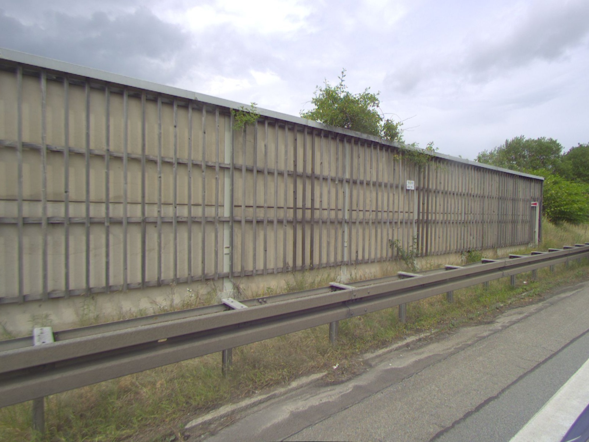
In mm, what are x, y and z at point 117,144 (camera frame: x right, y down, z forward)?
(-2156, -902, 4567)

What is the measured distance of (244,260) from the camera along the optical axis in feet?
18.5

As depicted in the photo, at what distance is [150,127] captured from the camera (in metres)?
4.78

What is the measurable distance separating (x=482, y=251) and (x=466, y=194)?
1.73m

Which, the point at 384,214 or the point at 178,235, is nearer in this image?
the point at 178,235

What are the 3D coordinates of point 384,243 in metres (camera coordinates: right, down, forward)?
(1.98, 0.47, 7.89)

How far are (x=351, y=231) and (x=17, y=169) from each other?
5112 mm

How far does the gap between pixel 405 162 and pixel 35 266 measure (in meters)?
6.91

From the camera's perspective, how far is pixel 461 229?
1004cm

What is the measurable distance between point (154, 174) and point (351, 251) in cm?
385

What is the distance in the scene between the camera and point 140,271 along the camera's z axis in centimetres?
475

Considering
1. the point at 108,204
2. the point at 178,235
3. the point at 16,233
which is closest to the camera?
the point at 16,233

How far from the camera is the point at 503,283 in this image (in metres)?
7.38

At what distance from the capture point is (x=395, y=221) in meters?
7.97

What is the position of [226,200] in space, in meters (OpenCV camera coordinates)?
(-1.00, -0.29, 5.47)

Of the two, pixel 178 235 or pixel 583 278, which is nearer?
pixel 178 235

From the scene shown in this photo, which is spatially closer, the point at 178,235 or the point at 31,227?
the point at 31,227

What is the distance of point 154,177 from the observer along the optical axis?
191 inches

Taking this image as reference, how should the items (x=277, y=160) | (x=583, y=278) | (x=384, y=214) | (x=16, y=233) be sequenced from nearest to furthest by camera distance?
1. (x=16, y=233)
2. (x=277, y=160)
3. (x=384, y=214)
4. (x=583, y=278)

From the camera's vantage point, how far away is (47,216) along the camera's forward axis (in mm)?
4103

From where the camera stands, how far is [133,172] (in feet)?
15.4

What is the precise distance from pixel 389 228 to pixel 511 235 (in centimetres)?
679

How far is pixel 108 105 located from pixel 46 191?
1.14 m
